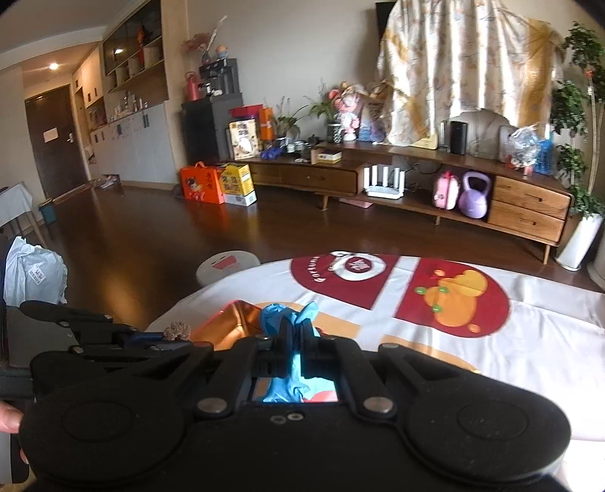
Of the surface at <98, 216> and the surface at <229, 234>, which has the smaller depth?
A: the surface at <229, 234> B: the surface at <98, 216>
A

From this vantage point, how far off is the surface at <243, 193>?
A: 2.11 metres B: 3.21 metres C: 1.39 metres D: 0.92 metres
A

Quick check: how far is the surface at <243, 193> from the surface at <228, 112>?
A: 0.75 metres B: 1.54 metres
A

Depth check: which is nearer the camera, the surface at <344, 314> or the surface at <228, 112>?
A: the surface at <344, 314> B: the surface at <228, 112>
A

